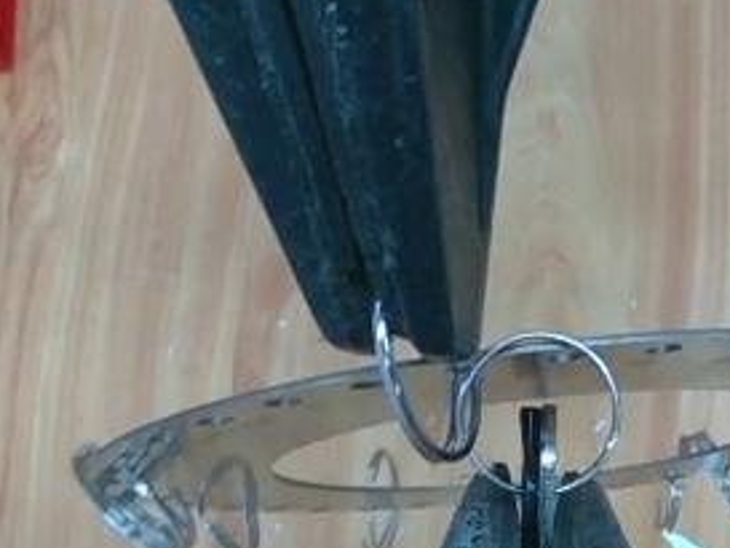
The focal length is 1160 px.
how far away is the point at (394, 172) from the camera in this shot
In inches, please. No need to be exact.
4
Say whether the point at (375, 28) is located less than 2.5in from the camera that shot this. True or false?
False.
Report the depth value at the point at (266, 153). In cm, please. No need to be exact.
10
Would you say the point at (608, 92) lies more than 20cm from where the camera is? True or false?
True.
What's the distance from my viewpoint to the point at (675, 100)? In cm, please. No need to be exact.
39
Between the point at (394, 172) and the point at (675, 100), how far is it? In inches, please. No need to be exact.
12
